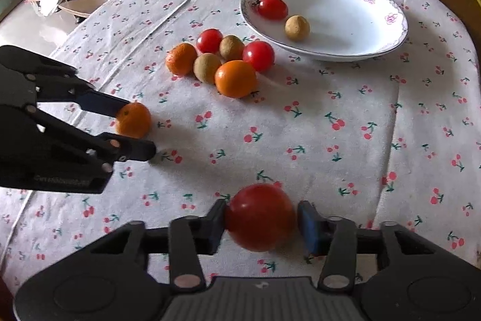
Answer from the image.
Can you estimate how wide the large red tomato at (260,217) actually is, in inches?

1.4 in

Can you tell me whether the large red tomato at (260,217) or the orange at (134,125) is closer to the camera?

the large red tomato

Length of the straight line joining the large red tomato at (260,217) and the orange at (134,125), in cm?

12.8 cm

